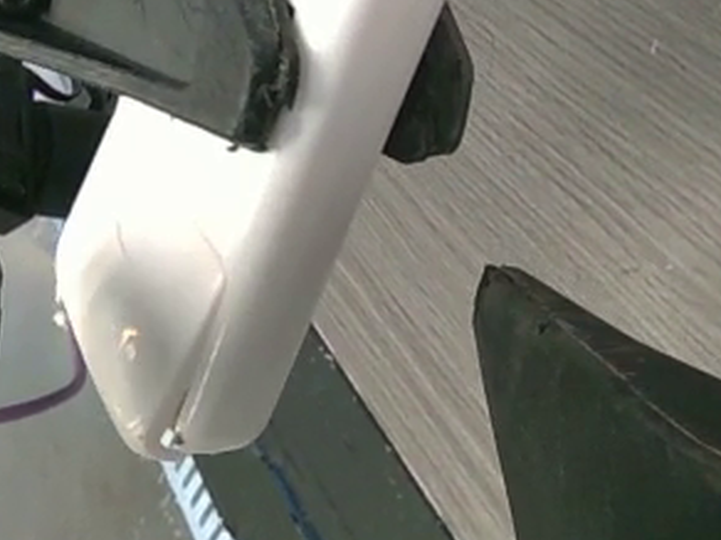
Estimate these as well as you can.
Which is closer: the spot at pixel x=176, y=474, the spot at pixel x=662, y=282?
The spot at pixel x=662, y=282

How far are the spot at pixel x=492, y=146 and the spot at pixel x=522, y=255 from each other in inches?
About 1.6 in

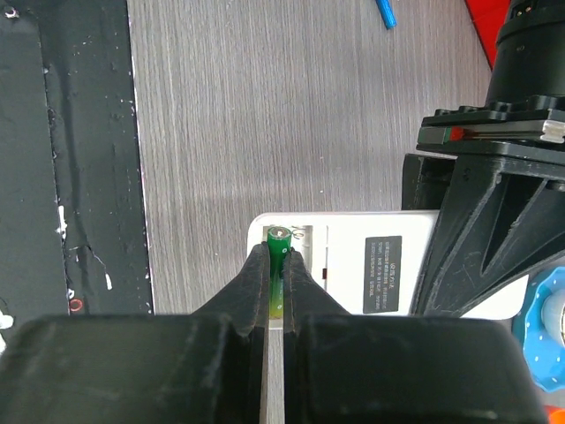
Which is closer: the spot at pixel x=500, y=165, the spot at pixel x=72, y=219?
The spot at pixel x=500, y=165

How far are the spot at pixel x=244, y=217 and the spot at pixel x=170, y=242 from each other in inches?
About 2.7 in

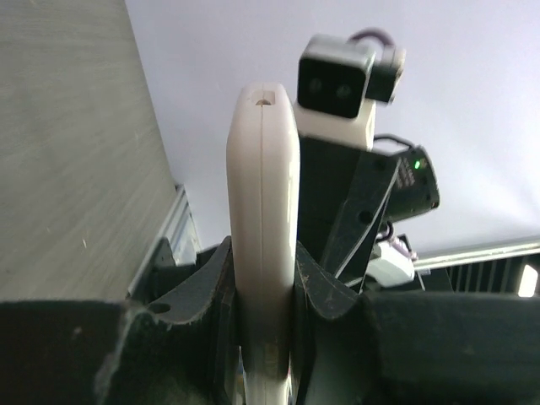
Which is closer: the spot at pixel x=242, y=181, the spot at pixel x=287, y=54?
The spot at pixel x=242, y=181

How far are the spot at pixel x=440, y=26 and the spot at pixel x=359, y=207 from each other in inches?
About 24.9 in

